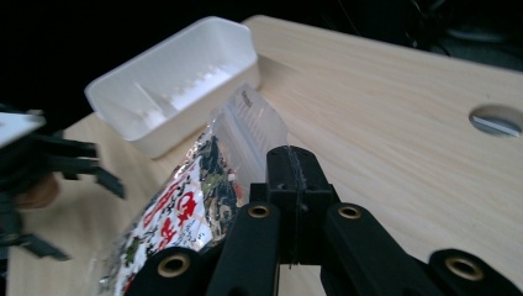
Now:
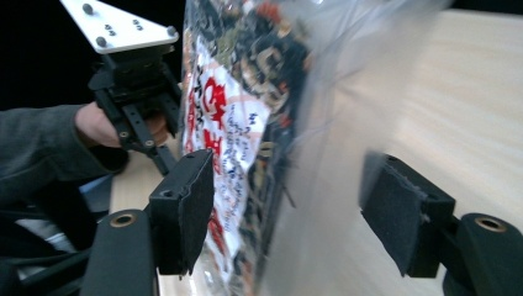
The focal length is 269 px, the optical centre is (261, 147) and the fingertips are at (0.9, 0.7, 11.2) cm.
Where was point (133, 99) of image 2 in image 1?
[6, 185]
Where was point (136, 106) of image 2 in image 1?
[8, 193]
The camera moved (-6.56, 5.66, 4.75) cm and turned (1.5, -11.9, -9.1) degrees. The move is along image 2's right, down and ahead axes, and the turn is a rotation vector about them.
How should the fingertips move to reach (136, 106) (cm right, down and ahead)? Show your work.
Match in image 1: (8, 193)
Lens distortion: small
Without the rotation = (8, 193) rotated by (-1.5, 11.9, 9.1) degrees = (93, 162)
Parallax in y = 162 - 106 = 56 px
Pixels from centre = 162 - 147 = 15 px
Depth = (focal length * move down - pixels from centre * move ahead) / parallax = (269 * 5.66 - 15 * 4.75) / 56 = (1522.54 - 71.25) / 56 = 1451.29 / 56 = 25.9 cm
Right of the camera = (x - centre x) * depth / focal length = (136 - 261) * 25.9 / 269 = -12.0 cm
Down from the camera = (y - centre y) * depth / focal length = (106 - 147) * 25.9 / 269 = -3.9 cm
From the fingertips = (right, down, depth) - fingertips = (-12.0, -3.9, 25.9) - (0.9, 0.7, 11.2) = (-12.9, -4.6, 14.7) cm
Between the fingers? no
